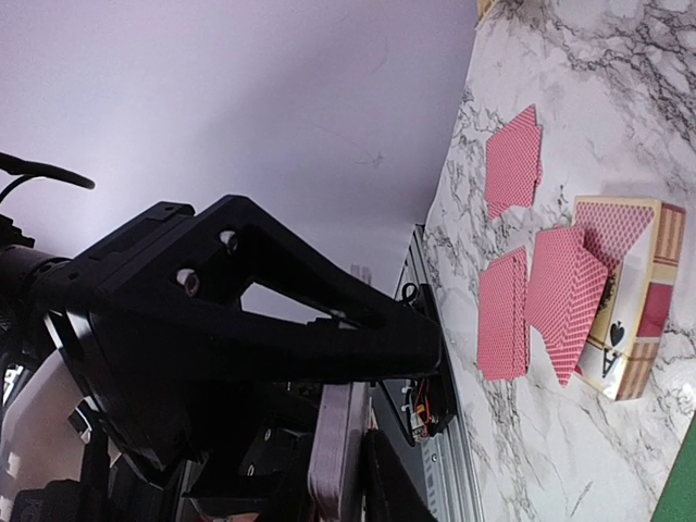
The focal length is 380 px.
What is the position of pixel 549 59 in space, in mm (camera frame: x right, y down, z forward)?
(159, -150, 224)

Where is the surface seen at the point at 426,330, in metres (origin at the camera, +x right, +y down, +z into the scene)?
(0.023, 0.018, 0.094)

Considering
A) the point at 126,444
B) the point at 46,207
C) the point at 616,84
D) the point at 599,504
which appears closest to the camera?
the point at 126,444

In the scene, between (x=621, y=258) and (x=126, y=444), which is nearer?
(x=126, y=444)

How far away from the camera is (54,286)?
76 mm

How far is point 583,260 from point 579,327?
0.033 meters

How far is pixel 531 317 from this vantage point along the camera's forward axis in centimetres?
23.1

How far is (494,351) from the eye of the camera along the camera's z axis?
0.940 ft

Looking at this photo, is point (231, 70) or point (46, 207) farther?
point (46, 207)

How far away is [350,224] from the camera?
59.8 cm

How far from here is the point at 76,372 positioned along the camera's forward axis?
0.087 metres

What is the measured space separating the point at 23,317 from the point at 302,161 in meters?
0.455

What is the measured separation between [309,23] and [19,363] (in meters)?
0.451

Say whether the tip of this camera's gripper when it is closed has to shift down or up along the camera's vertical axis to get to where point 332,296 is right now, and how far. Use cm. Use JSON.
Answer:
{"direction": "up", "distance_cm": 4.1}

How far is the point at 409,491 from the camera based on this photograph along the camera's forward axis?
64mm

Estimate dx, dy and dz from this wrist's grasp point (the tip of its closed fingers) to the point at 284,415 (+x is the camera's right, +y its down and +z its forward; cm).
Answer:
(-2.4, 1.3, 5.0)

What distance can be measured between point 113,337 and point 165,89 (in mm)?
492

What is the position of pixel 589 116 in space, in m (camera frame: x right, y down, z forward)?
(0.155, -0.088, 0.184)

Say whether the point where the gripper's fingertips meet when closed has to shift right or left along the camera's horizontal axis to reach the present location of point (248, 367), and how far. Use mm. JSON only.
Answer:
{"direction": "left", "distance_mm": 22}

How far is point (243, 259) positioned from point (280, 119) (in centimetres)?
42.2

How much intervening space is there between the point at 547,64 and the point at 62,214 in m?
0.781

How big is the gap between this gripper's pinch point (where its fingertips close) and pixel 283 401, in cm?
6.1

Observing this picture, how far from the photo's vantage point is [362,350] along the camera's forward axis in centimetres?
8.4

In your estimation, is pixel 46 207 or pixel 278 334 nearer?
pixel 278 334

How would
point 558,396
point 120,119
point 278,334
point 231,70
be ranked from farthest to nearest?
point 120,119, point 231,70, point 558,396, point 278,334

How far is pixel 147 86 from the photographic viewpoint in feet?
1.455

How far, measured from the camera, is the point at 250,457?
0.125 metres
